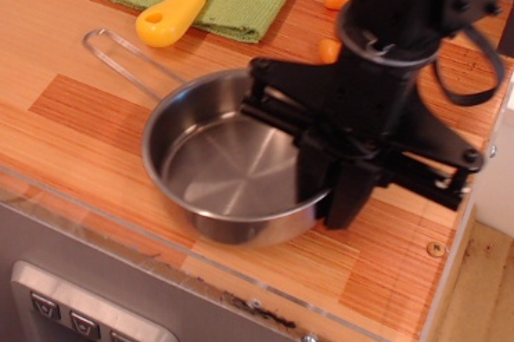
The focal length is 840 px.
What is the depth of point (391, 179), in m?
0.361
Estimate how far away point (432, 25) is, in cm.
30.8
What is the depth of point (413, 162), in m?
0.358
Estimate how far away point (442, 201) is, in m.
0.353
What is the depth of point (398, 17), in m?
0.305
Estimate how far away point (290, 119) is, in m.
0.373
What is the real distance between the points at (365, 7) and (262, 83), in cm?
7.2
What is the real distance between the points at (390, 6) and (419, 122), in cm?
6.9
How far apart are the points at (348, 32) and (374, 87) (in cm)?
2.8
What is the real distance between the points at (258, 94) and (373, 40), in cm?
7.6
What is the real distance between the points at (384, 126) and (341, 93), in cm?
2.2
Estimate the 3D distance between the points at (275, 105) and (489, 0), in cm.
10.6
